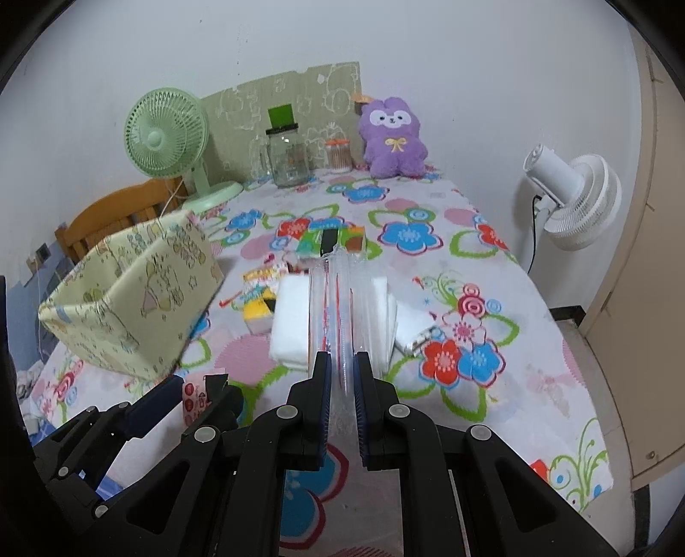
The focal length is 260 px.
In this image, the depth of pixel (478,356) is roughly 0.179 m.
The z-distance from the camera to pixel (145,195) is 0.649 m.
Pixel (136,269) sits 0.166 m from the camera.
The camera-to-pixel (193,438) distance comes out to 0.062 m.
